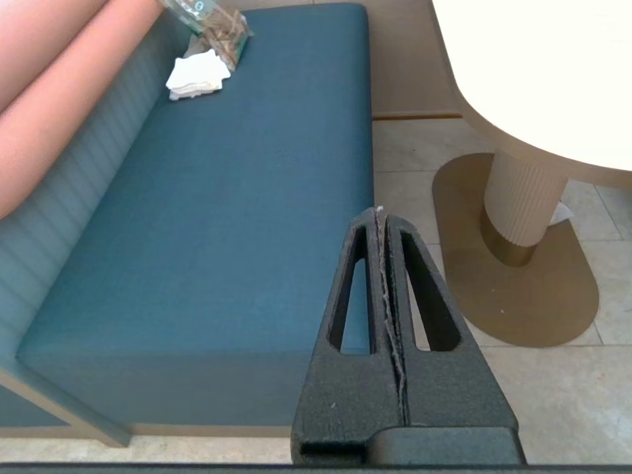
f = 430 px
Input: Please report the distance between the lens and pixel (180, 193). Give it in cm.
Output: 79.2 cm
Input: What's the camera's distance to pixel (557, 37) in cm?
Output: 48.4 cm
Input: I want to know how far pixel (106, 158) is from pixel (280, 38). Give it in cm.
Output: 59.7 cm
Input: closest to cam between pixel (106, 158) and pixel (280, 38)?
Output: Pixel (106, 158)
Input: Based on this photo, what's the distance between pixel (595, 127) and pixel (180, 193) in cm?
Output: 65.0 cm
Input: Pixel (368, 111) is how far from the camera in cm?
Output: 94.5 cm
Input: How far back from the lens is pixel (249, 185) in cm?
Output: 78.3 cm
